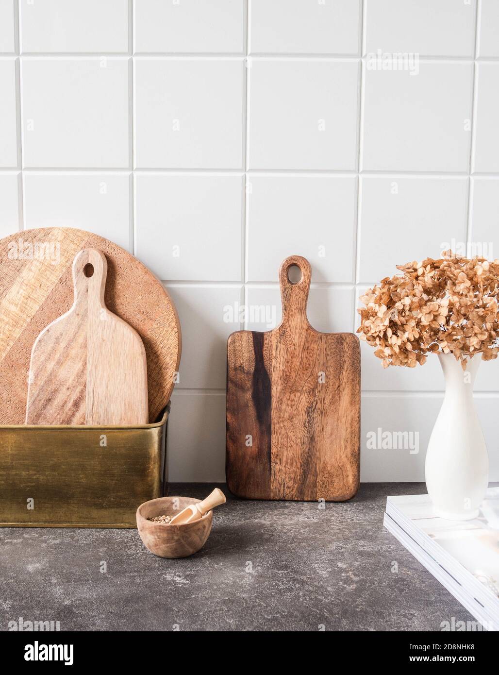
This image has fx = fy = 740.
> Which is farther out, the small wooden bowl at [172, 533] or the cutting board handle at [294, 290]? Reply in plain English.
the cutting board handle
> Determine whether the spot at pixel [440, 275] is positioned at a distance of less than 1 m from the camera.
Yes
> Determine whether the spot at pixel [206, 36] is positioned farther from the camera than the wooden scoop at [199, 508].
Yes
